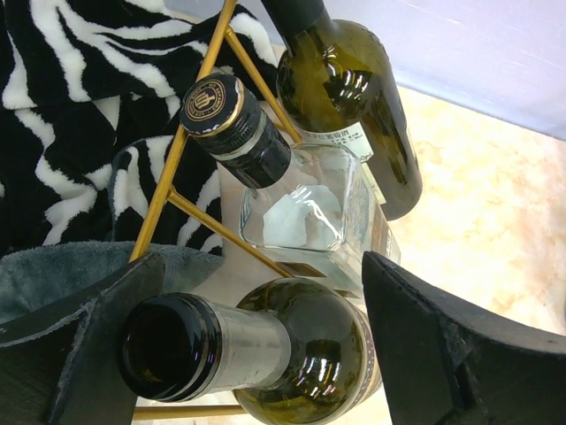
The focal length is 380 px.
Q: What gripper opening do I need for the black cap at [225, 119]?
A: 27 millimeters.
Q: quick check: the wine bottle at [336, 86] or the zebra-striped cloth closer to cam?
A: The wine bottle.
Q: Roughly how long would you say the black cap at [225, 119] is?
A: 54 millimeters.
